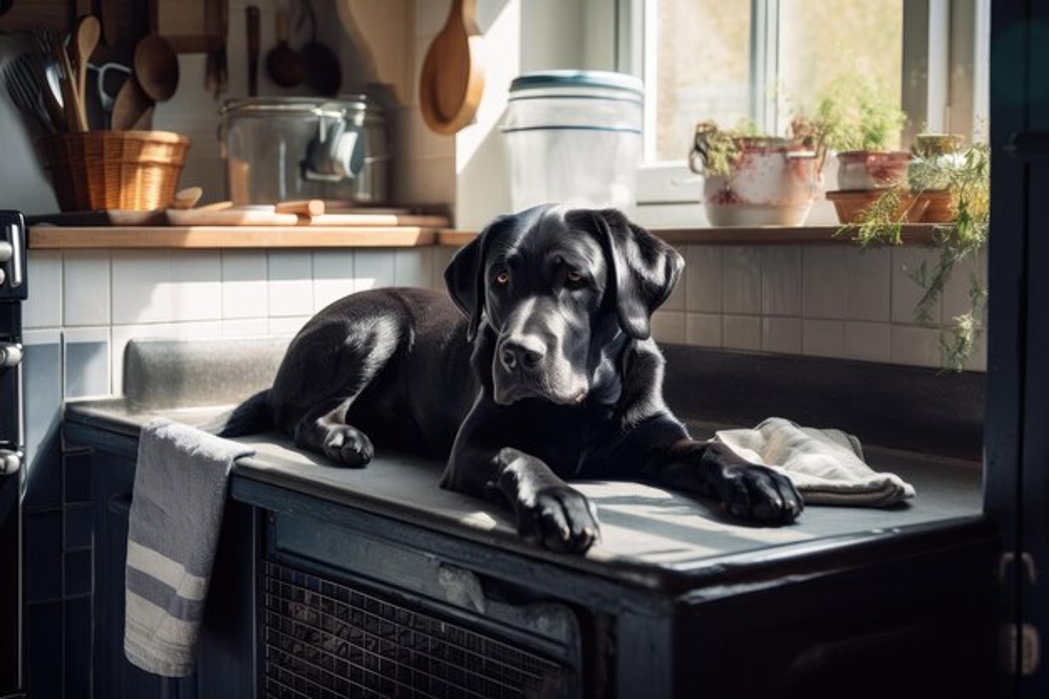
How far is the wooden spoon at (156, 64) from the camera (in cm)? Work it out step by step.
Opposite edges: (151, 33), (162, 103)
Actual size across the view ≈ 13.3 cm
Apparent size = √((162 − 151)² + (103 − 33)²) = 71 px
Focal length ≈ 1400 px
Distance from the camera = focal length × actual size / apparent size = 1400 × 13.3 / 71 = 262.3 cm
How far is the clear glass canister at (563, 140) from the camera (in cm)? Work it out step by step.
Opposite edges: (500, 130), (642, 130)
Actual size across the view ≈ 25.0 cm
Apparent size = 642 − 500 = 142 px
Distance from the camera = focal length × actual size / apparent size = 1400 × 25.0 / 142 = 246.5 cm
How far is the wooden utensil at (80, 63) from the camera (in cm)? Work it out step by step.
Opposite edges: (95, 15), (81, 128)
Actual size across the view ≈ 20.3 cm
Apparent size = √((95 − 81)² + (128 − 15)²) = 114 px
Distance from the camera = focal length × actual size / apparent size = 1400 × 20.3 / 114 = 249.3 cm
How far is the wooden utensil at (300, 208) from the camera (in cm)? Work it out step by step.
Opposite edges: (275, 211), (326, 208)
Actual size across the view ≈ 9.3 cm
Apparent size = √((326 − 275)² + (211 − 208)²) = 51 px
Distance from the camera = focal length × actual size / apparent size = 1400 × 9.3 / 51 = 255.3 cm
